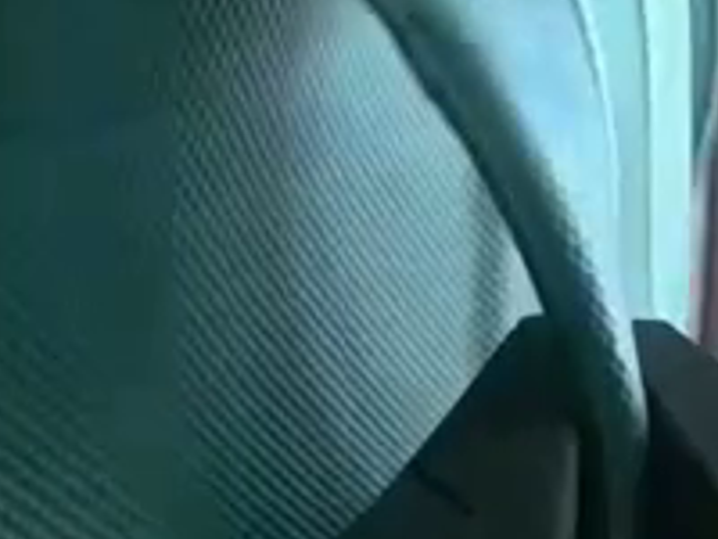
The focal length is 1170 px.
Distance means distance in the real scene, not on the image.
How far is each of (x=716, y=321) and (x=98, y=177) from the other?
0.247 meters

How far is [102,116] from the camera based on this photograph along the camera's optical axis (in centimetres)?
11.3

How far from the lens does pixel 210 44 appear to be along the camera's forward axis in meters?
0.117

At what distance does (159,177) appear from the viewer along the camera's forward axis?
4.62 inches

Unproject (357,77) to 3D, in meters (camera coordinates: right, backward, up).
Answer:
(0.000, -0.126, 0.021)

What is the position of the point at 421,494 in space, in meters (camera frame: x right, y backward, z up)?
(0.004, -0.073, -0.014)

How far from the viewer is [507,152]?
80 millimetres

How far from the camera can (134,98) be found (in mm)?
114

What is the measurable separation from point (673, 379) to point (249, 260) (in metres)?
0.049

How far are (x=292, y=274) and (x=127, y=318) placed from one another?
0.018 m

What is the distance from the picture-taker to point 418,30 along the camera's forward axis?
0.078m

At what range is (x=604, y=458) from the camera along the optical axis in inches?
3.29

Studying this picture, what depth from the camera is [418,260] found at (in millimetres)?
132

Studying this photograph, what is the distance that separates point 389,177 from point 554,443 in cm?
5.6

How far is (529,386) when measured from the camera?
89 mm

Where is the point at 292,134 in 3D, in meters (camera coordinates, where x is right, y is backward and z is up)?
(-0.007, -0.123, 0.014)
